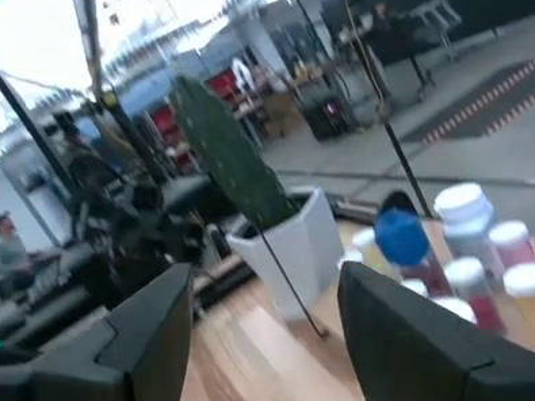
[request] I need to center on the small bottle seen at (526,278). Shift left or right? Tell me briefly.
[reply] Easy: right.
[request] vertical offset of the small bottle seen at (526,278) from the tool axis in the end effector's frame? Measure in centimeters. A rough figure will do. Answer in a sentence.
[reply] It's 9 cm down in the gripper's frame.
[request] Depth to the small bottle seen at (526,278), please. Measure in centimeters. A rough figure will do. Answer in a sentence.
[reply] It's roughly 29 cm from the lens.
